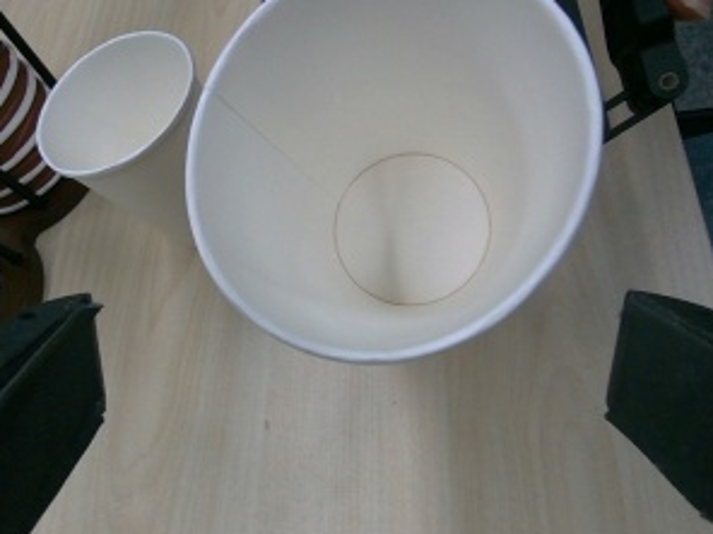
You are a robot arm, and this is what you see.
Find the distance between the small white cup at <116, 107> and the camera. Somewhere near 24.2 centimeters.
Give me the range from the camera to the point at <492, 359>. Somewhere near 22.6 centimeters.
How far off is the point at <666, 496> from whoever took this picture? 19.5 centimeters.
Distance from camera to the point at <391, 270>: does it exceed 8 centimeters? Yes.
